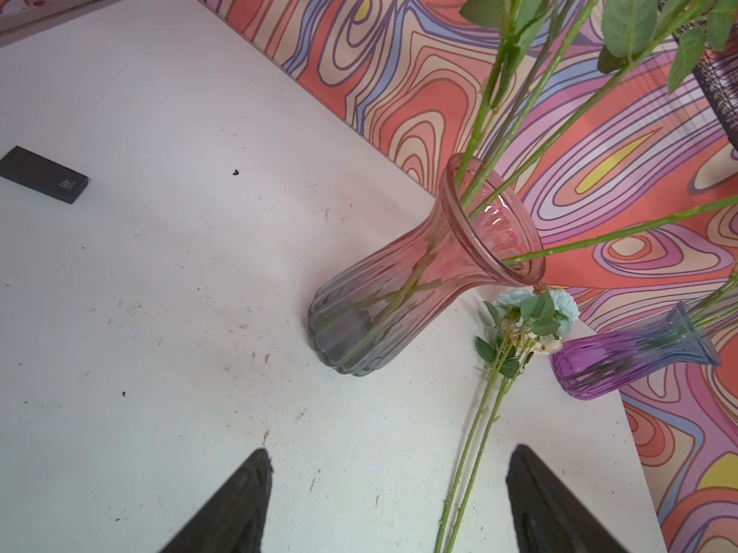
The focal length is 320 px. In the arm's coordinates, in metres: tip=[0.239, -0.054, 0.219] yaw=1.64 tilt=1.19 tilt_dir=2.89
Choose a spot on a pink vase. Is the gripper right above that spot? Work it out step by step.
Pink vase: pixel (380, 302)
Spot straight below the gripper: (202, 504)
Gap right in the image ≈ 0.072 m
Gap up in the image ≈ 0.130 m
Image right, in the arm's axes = (cos(yaw), sin(yaw)) = (cos(1.64), sin(1.64)) = (-0.069, 0.998)
Image up, in the arm's axes = (-sin(yaw), cos(yaw)) = (-0.998, -0.069)
Move = gap right * image right + gap up * image up = 0.072 * (-0.069, 0.998) + 0.130 * (-0.998, -0.069) = (-0.135, 0.063) m
Goal = tip + move = (0.239, -0.054) + (-0.135, 0.063) = (0.104, 0.009) m
Length of the move = sqrt((-0.135)^2 + 0.063^2) = 0.149 m
Lined up (within 0.02 m)? 0.149 >= 0.02, so no
